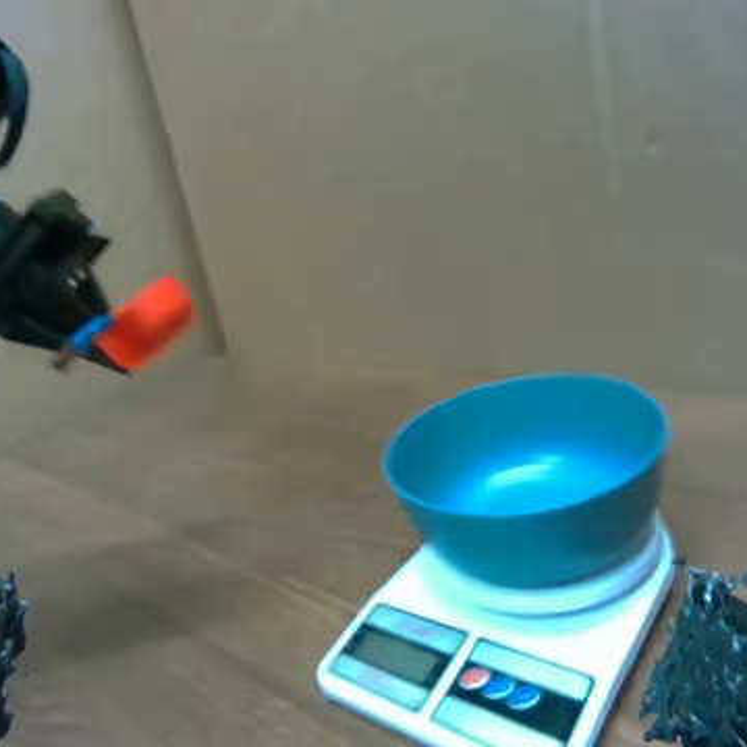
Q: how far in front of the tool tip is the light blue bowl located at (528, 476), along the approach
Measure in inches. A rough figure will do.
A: 13 in more.
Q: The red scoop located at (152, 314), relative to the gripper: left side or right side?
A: Left for the red scoop located at (152, 314).
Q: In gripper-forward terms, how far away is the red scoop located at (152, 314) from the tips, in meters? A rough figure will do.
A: Looks like 0.30 m.
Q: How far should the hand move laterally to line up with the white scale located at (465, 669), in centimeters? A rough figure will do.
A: Close to 6 cm to the right.
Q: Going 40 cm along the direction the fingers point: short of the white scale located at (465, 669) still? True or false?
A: false
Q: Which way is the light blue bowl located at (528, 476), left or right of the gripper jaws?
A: Right, I think.
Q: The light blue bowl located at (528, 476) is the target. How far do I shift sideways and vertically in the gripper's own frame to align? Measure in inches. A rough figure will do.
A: You'd move 5 in to the right and 8 in down.
